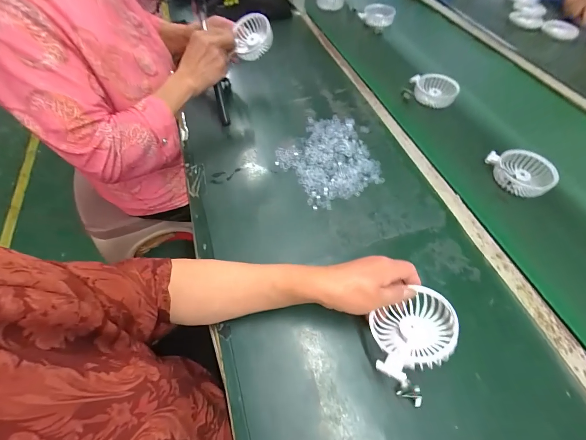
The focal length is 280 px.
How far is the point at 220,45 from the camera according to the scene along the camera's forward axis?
49.8 cm

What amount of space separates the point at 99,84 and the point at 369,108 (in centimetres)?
49.0

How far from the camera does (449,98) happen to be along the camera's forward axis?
602 mm

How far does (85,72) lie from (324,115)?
1.371ft

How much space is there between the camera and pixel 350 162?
51.1 cm

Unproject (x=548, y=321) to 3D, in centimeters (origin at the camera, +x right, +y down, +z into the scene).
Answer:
(33.6, 13.3, 37.0)

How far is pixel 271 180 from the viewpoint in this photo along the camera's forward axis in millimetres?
513

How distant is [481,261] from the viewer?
0.414 metres

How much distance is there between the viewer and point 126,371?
0.797 ft

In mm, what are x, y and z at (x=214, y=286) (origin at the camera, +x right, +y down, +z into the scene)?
(-94, 79, 335)

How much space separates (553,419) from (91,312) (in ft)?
1.608

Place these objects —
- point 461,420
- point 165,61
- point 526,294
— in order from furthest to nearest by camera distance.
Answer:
point 165,61 → point 526,294 → point 461,420

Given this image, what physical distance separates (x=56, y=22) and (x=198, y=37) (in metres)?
0.204

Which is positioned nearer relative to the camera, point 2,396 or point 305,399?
point 2,396

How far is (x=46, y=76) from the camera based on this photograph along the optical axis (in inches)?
14.09

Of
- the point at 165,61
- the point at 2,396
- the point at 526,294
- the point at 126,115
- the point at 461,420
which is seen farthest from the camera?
the point at 165,61

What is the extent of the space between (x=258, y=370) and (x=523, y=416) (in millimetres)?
306

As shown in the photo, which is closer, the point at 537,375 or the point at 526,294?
the point at 537,375

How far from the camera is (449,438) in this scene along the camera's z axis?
0.309 meters

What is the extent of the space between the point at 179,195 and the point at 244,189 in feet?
0.751

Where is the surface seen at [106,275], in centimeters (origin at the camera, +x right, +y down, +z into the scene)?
(-19.3, 5.7, 28.8)

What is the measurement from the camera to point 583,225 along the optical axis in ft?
1.705

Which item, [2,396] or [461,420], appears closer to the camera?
[2,396]
